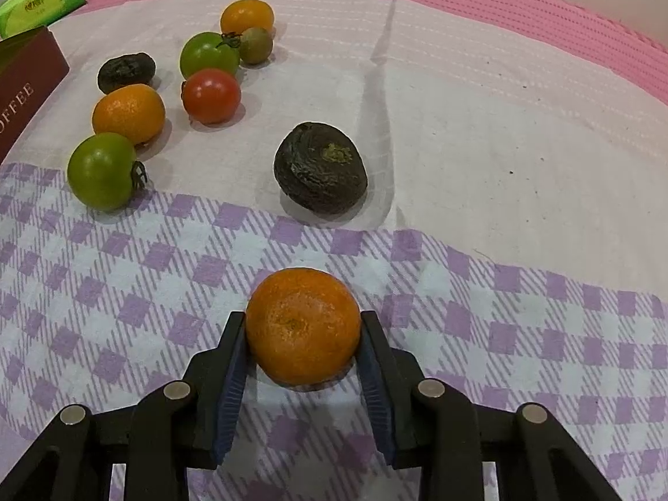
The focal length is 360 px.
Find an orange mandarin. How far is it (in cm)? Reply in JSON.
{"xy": [302, 327], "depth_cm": 9.7}
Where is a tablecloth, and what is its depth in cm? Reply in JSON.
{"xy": [505, 115], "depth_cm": 17.6}
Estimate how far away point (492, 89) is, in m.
0.188
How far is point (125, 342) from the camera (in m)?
0.122
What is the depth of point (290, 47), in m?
0.218
